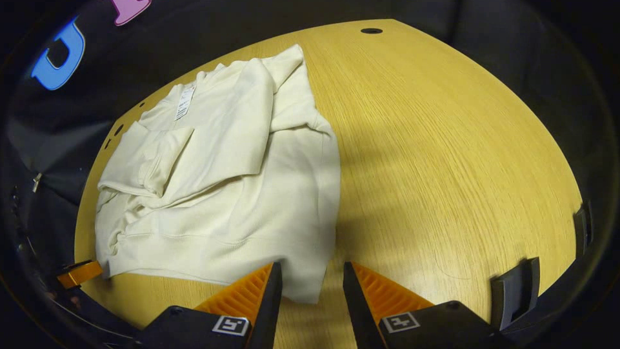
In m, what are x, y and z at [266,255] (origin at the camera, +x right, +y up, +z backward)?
(-0.037, -0.079, -0.166)

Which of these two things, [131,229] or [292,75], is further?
[292,75]

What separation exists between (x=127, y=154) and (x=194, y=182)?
0.303 meters

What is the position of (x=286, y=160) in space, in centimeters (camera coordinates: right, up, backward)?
(-2.4, 1.7, -21.2)

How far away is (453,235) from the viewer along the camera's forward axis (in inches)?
5.53

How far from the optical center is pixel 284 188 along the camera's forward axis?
0.641ft

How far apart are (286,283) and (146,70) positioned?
28.72 inches

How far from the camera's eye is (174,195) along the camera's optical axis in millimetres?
225

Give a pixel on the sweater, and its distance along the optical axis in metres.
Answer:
[226,198], 0.204 metres

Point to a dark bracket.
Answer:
(513, 285)

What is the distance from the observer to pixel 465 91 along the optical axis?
21.9cm

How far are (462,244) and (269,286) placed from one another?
158mm

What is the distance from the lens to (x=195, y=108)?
1.104 ft

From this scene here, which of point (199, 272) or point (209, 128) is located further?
point (209, 128)

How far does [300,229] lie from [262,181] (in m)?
0.069

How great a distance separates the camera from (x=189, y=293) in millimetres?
160

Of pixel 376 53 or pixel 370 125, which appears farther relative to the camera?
pixel 376 53

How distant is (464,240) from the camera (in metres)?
0.135

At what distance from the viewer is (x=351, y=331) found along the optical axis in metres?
0.118
